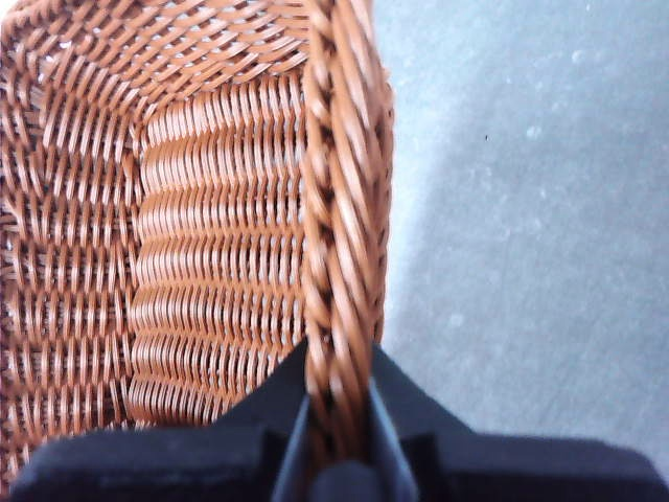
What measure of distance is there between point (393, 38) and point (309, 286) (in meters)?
0.509

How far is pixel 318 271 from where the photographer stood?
97 millimetres

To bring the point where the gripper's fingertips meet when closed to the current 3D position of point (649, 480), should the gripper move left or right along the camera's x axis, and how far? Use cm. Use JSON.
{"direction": "right", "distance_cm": 3.5}

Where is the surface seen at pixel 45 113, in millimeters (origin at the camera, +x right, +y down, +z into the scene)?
(-145, -67, 231)

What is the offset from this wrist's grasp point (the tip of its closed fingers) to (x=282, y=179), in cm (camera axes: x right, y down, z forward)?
(-2.6, -5.6, 7.0)

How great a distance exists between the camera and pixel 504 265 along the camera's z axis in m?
0.387

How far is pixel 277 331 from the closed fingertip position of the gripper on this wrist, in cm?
6.6

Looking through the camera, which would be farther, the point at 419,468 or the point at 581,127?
the point at 581,127

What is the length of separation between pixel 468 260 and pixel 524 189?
77 mm

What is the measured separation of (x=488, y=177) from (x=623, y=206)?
0.108 metres

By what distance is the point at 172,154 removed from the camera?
239mm

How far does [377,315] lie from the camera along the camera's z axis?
10.3 cm

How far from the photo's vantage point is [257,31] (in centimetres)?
19.4

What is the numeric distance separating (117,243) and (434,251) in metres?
0.262

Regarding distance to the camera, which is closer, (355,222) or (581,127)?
(355,222)

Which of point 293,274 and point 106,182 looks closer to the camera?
point 293,274

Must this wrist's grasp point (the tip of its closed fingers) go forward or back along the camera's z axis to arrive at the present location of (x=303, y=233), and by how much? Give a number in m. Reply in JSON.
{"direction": "forward", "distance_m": 0.058}

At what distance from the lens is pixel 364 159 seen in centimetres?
9.8

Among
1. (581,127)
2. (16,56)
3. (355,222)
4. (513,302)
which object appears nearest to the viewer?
(355,222)

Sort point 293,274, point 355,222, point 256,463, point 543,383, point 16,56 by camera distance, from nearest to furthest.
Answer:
point 256,463 < point 355,222 < point 293,274 < point 16,56 < point 543,383

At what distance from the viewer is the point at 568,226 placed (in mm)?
377

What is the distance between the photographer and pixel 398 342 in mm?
401

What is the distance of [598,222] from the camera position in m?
0.369

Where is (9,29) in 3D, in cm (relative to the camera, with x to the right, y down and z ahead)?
(-14.8, -9.8, 20.8)

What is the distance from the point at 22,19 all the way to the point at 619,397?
400 millimetres

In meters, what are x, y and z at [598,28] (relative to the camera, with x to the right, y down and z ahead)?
(0.234, -0.202, 0.432)

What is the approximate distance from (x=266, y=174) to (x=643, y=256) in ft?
0.956
